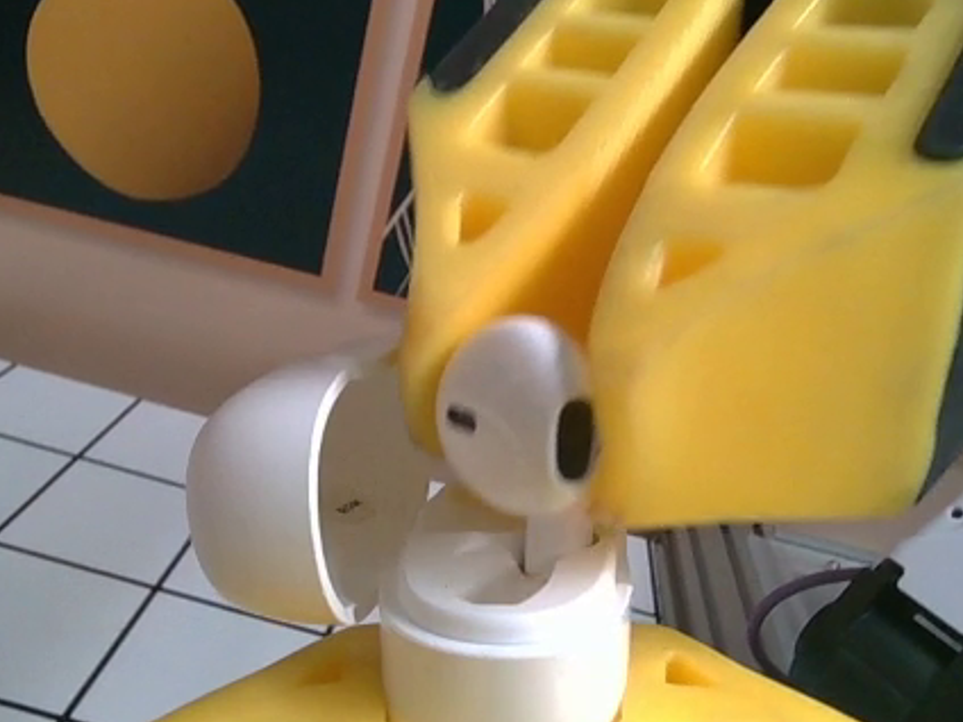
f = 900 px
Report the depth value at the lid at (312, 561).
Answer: 2.8 inches
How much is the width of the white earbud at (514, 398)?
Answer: 0.5 inches
